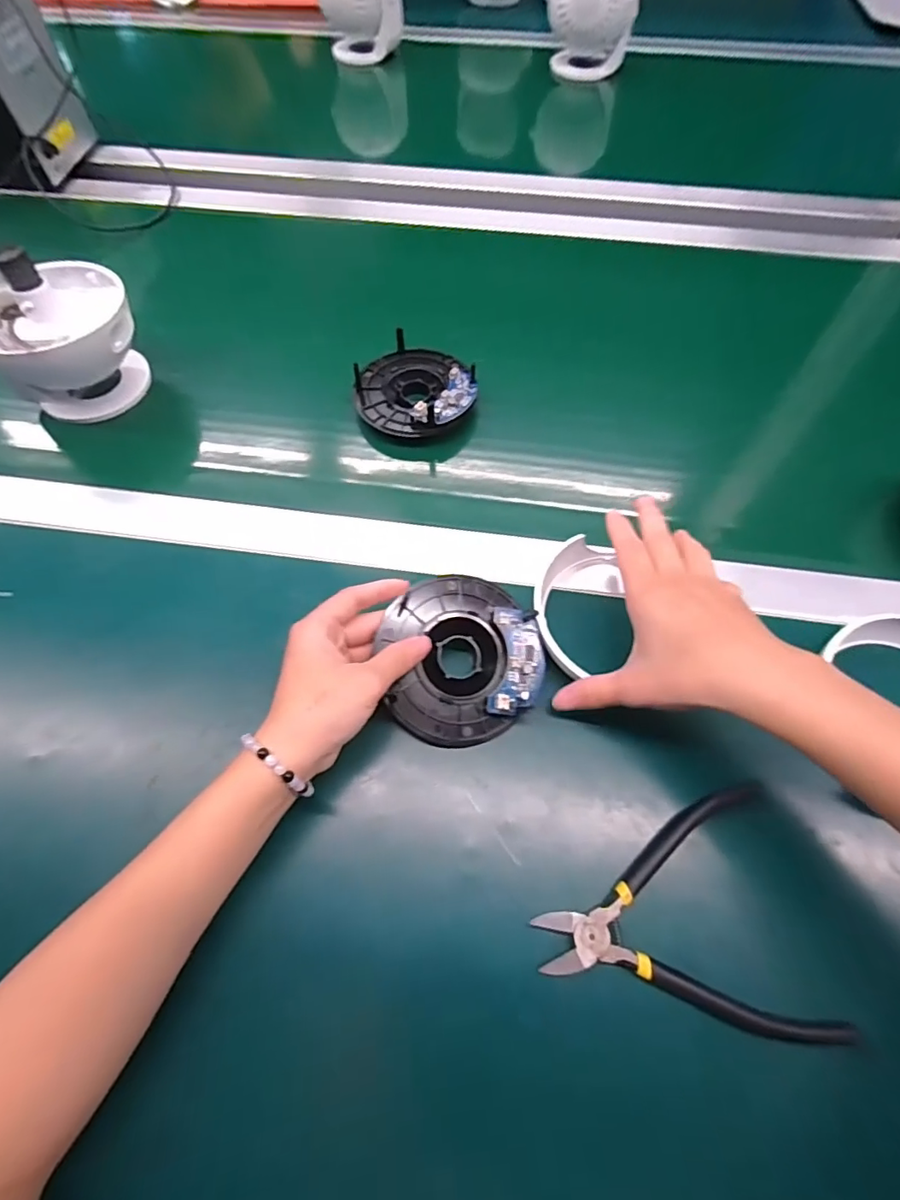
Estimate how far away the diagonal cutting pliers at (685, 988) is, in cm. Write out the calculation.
Edge pixels: (532, 920), (858, 1038)
Real size across the view ≈ 18.0 cm
Size in the image = √((858 − 532)² + (1038 − 920)²) = 347 px
Focal length ≈ 530 px
Distance from the camera = focal length × real size / size in the image = 530 × 18.0 / 347 = 27.5 cm
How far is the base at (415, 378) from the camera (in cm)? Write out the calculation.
Edge pixels: (354, 384), (477, 384)
Real size across the view ≈ 10.4 cm
Size in the image = 477 − 354 = 123 px
Distance from the camera = focal length × real size / size in the image = 530 × 10.4 / 123 = 44.8 cm
